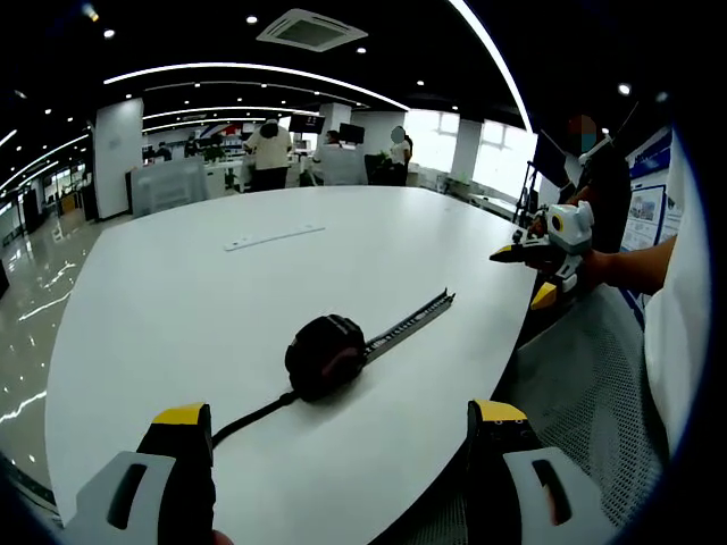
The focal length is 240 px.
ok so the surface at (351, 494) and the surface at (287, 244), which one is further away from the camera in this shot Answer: The surface at (287, 244).
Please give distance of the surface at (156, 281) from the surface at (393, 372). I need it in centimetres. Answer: 47.6 cm.
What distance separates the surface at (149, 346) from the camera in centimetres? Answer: 25.2 cm.
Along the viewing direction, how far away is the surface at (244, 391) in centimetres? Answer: 23.8 cm.
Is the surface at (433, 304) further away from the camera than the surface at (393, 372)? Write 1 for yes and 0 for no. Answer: 1
